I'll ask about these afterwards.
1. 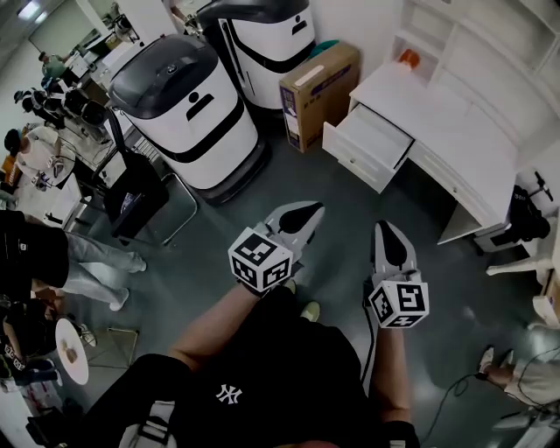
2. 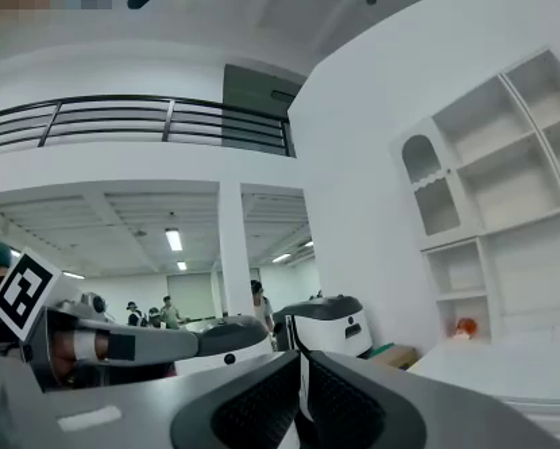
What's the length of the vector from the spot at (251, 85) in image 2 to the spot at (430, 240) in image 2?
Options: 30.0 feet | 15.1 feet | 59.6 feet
15.1 feet
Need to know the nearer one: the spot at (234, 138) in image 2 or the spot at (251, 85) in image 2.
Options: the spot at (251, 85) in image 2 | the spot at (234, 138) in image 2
the spot at (234, 138) in image 2
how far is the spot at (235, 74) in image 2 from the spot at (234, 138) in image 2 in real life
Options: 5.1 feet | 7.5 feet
7.5 feet
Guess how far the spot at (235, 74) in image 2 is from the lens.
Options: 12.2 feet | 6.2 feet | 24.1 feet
12.2 feet
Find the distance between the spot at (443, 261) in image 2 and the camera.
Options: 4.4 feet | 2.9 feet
2.9 feet
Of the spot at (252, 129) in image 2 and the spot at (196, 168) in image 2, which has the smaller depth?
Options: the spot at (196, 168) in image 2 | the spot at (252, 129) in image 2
the spot at (196, 168) in image 2
